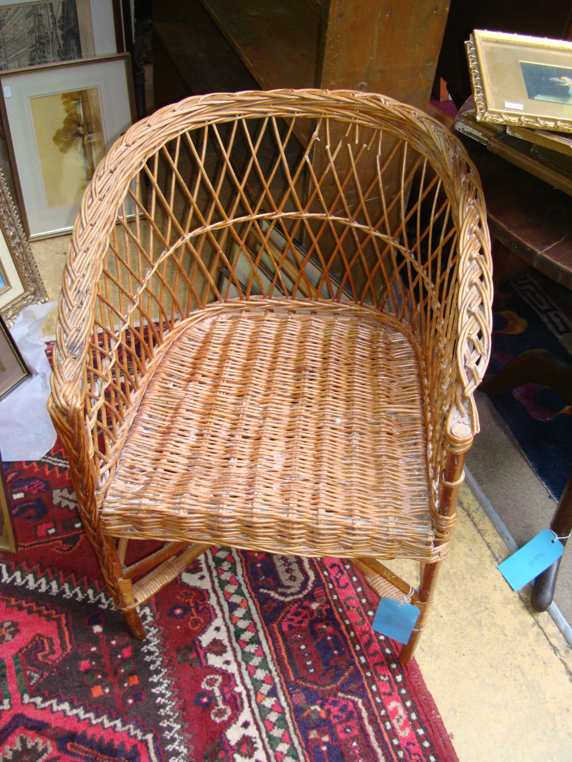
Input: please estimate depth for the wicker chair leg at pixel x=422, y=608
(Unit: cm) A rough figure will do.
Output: 118cm.
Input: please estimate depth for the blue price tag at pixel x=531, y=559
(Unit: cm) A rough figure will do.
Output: 140cm.
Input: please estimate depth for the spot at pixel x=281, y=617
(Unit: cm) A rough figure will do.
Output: 135cm.
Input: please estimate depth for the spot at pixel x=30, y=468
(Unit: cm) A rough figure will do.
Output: 151cm.
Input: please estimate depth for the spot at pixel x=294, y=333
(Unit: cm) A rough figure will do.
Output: 135cm.
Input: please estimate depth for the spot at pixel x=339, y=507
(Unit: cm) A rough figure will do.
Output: 111cm.
